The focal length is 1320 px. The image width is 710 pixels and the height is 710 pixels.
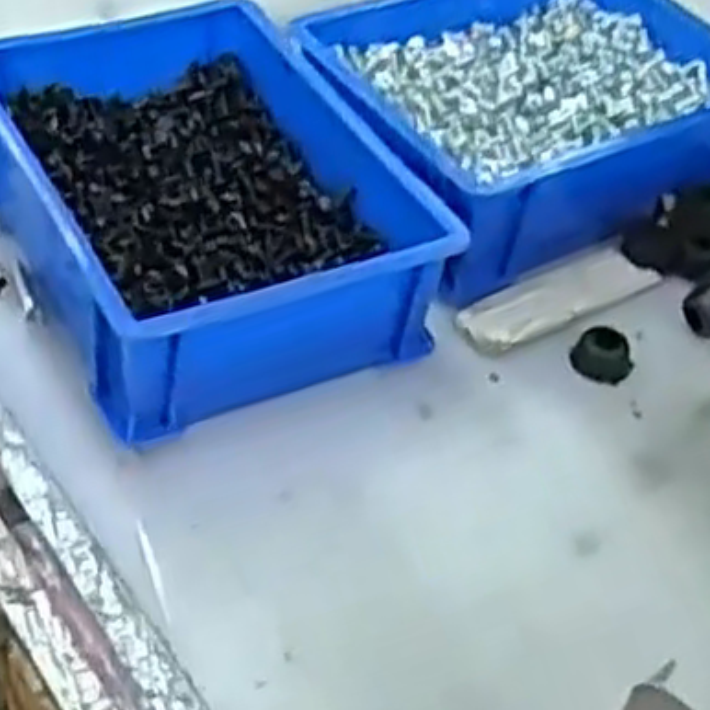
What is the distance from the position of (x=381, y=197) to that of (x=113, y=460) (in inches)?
6.26

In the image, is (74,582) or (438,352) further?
(438,352)

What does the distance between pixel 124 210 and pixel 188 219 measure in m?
0.027

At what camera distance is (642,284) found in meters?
0.598

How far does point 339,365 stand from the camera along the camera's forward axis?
52.8 centimetres

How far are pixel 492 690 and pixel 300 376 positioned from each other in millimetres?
147

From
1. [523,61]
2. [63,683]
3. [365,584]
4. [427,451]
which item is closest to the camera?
[63,683]

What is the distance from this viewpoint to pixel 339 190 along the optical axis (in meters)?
0.563

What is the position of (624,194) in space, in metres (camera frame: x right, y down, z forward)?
(0.121, -0.073, 0.607)

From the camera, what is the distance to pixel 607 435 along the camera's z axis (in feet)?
1.732

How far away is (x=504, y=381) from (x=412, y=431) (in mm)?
50

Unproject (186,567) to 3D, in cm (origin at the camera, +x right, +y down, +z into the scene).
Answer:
(-5.8, 7.3, 45.3)

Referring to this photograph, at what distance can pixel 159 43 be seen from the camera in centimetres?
59.6

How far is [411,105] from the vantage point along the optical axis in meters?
0.604

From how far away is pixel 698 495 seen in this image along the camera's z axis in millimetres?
511

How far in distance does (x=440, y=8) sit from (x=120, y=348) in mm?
294

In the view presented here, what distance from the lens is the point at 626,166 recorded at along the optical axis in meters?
0.585

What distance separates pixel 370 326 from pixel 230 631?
13.7 cm

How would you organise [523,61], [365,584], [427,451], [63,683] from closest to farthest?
[63,683] → [365,584] → [427,451] → [523,61]

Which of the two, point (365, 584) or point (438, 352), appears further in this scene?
point (438, 352)

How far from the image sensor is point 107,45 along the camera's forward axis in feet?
1.931

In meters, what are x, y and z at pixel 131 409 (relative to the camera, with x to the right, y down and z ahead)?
(-0.082, 0.020, 0.483)

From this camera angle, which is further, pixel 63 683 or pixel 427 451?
pixel 427 451
